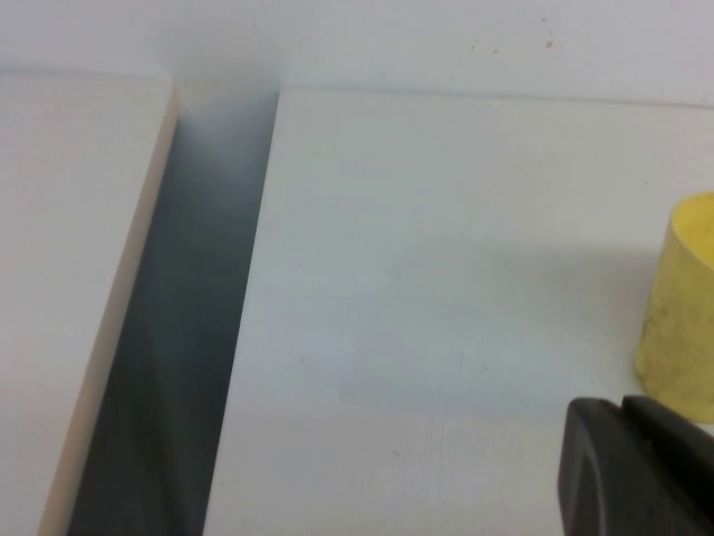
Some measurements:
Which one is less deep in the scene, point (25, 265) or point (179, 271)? Point (25, 265)
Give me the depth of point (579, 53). Around 54.8 centimeters
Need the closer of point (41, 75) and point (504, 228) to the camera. Point (504, 228)
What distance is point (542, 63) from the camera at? Around 55.4 centimeters
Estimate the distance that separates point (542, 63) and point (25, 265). Around 41.6 centimeters
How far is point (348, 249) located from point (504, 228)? Around 10.2 centimeters
